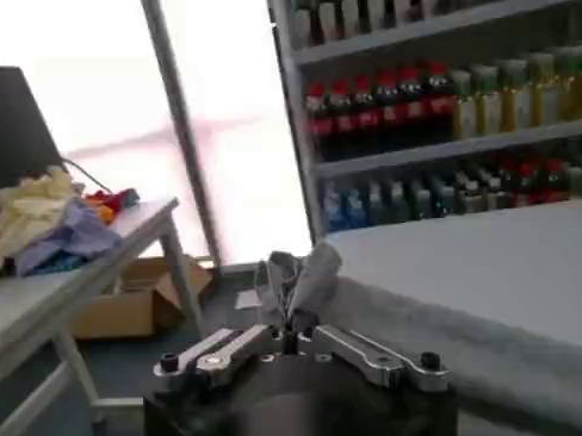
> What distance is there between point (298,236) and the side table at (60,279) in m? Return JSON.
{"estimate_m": 1.54}
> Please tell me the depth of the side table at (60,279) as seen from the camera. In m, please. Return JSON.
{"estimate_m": 0.61}
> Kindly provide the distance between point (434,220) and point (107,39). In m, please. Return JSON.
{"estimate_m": 1.95}
